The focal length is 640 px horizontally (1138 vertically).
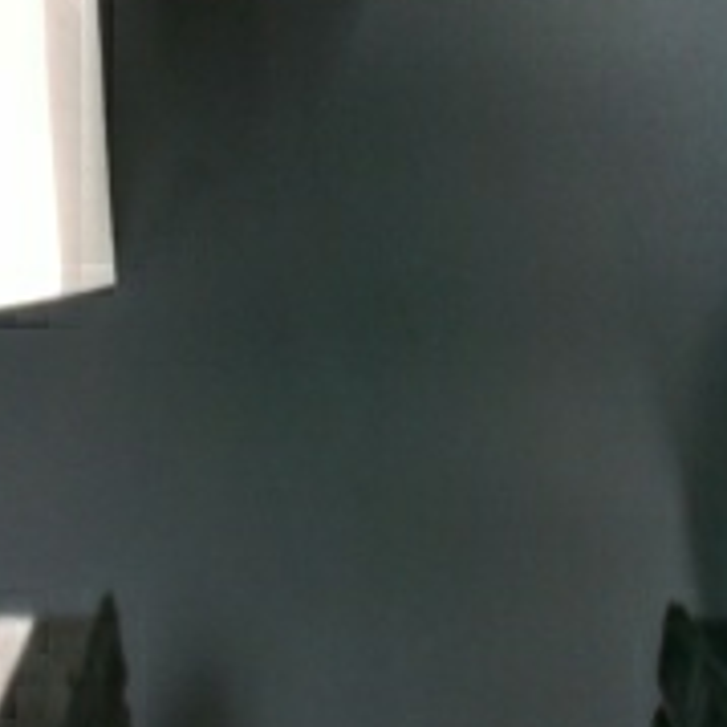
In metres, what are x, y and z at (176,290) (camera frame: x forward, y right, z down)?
(0.133, -0.039, -0.009)

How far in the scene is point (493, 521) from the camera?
14.2 centimetres

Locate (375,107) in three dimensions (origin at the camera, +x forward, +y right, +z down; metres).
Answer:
(0.135, 0.003, -0.030)

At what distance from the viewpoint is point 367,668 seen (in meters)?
0.141

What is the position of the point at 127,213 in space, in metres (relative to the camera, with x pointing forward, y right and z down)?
(0.131, -0.049, -0.017)

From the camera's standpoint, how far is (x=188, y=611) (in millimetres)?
137

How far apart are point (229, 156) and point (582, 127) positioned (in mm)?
76

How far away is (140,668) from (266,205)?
61mm

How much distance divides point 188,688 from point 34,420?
0.148ft

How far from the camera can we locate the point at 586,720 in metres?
0.146

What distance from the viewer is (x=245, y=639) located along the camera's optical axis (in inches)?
5.44

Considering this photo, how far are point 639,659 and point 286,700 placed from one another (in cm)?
7.9

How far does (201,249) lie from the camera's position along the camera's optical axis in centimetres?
13.3

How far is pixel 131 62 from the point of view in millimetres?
130

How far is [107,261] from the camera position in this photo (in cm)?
12.7

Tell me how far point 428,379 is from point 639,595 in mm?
55

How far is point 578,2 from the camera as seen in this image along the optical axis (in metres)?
0.137

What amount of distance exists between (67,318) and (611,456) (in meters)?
0.117
